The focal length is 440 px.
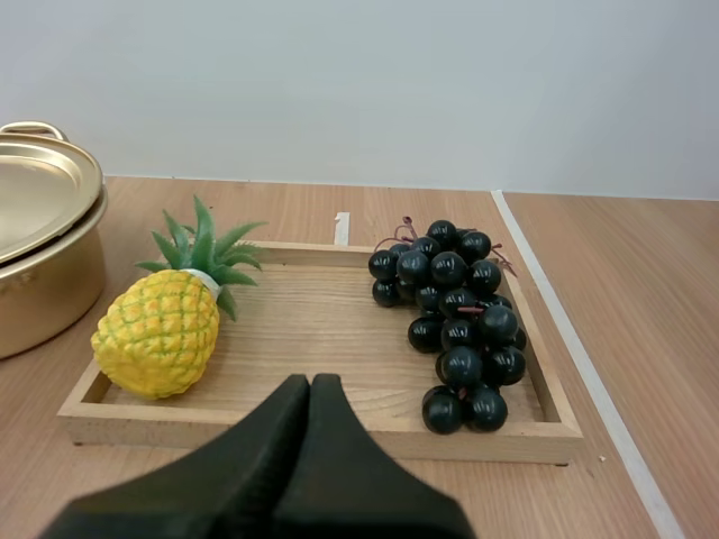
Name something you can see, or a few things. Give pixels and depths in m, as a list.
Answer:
- grapes (456,327): 0.235 m
- pot (45,264): 0.244 m
- wooden tray (315,337): 0.281 m
- pineapple (157,334): 0.207 m

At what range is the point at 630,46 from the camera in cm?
38.8

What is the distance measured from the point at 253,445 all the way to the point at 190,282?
0.613 ft

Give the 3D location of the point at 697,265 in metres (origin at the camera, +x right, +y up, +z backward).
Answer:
(0.293, 0.007, -0.377)

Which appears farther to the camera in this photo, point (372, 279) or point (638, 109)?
point (638, 109)

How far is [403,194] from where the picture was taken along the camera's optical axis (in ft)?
1.502

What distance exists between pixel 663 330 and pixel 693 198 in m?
0.257

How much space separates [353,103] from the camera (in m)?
0.419

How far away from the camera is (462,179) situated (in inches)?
18.32

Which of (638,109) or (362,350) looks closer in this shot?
(362,350)

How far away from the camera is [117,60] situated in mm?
394

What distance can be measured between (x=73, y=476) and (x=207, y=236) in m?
0.144

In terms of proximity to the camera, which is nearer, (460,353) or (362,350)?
(460,353)

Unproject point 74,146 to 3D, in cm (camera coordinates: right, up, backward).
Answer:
(-21.0, 9.3, -31.5)

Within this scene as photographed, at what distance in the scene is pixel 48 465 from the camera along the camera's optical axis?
216mm

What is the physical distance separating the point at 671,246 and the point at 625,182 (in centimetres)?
9.9

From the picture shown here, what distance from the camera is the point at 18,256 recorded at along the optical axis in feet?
0.769

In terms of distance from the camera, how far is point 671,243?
1.326 ft
